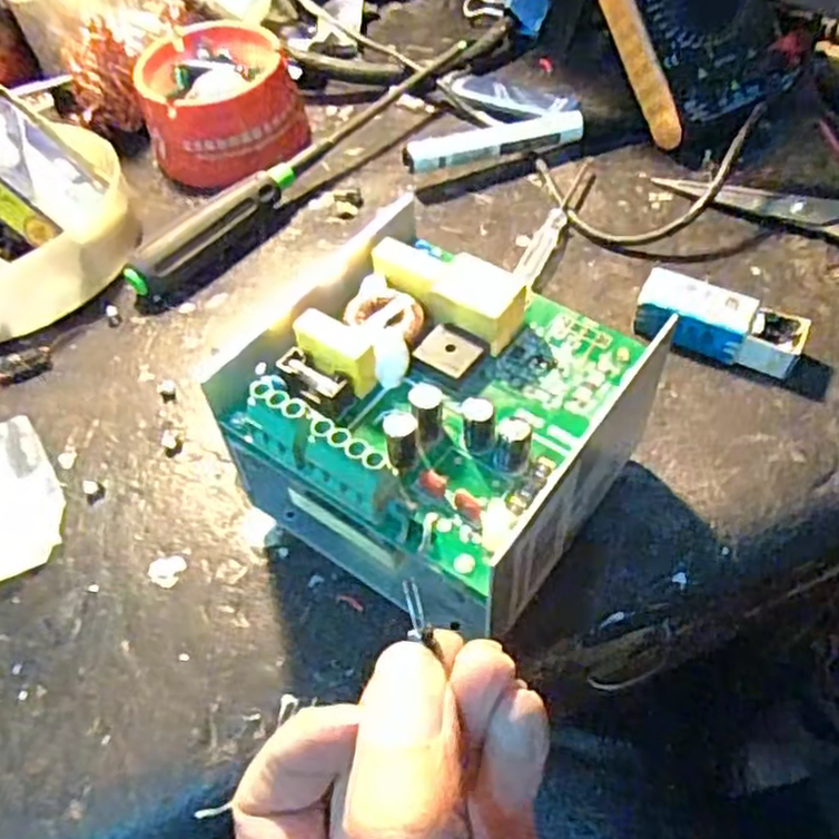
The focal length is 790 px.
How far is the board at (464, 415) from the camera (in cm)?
24.7
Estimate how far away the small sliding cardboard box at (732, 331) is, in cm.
33.9
